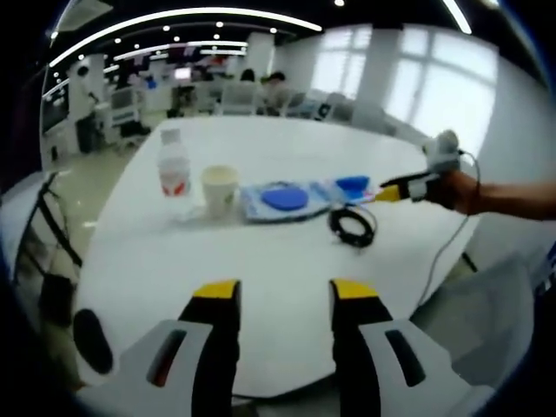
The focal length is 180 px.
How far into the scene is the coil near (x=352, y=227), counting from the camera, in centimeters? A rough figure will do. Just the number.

39

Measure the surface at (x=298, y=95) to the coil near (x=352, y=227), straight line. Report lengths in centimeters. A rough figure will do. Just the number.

267

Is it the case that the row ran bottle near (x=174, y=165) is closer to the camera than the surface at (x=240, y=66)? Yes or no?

yes

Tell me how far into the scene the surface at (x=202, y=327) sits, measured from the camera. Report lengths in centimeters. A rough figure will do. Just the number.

6

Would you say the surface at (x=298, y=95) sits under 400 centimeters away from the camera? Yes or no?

yes

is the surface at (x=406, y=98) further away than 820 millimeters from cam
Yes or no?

yes

